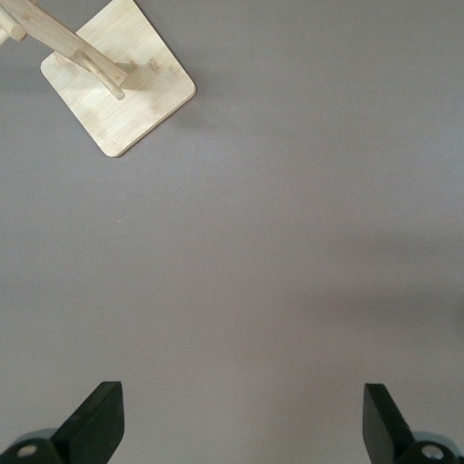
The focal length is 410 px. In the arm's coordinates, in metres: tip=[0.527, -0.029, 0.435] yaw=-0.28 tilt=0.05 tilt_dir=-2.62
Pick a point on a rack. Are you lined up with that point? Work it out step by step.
Rack: pixel (117, 89)
Going straight down, the gripper lands at: (271, 257)
Offset right in the image ≈ -0.154 m
Offset up in the image ≈ 0.201 m
Image right, in the arm's axes = (cos(yaw), sin(yaw)) = (cos(-0.28), sin(-0.28)) = (0.961, -0.276)
Image up, in the arm's axes = (-sin(yaw), cos(yaw)) = (0.276, 0.961)
Move = offset right * image right + offset up * image up = -0.154 * (0.961, -0.276) + 0.201 * (0.276, 0.961) = (-0.093, 0.236) m
Goal = tip + move = (0.527, -0.029) + (-0.093, 0.236) = (0.434, 0.207) m
Distance to move = sqrt((-0.093)^2 + 0.236^2) = 0.254 m
Lined up (within 0.02 m)? 0.254 >= 0.02, so no
